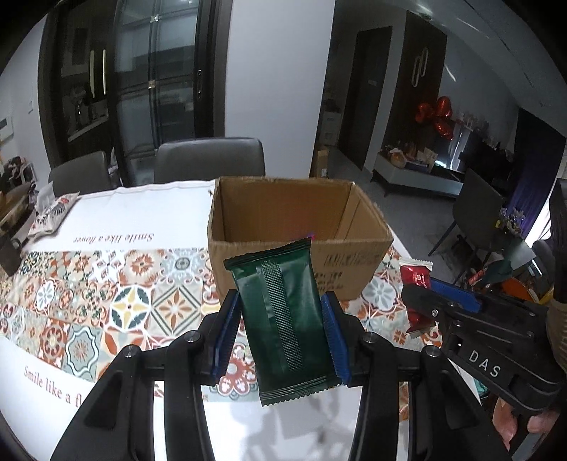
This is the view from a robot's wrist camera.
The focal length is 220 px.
how much further back is pixel (319, 87) compared to pixel (265, 344)
I need it in inches.

Something like 38.2 inches.

What's farther from the viewpoint: pixel (214, 104) or pixel (246, 232)?

Looks like pixel (214, 104).

Is pixel (390, 165) set back farther from the camera than pixel (167, 251)? Answer yes or no.

yes

quick q: pixel (208, 307) under 20 inches from the cam? Answer yes or no.

yes

What's the 3D distance pixel (246, 232) to pixel (208, 307)? I need it in inches.

Roughly 6.0 inches.

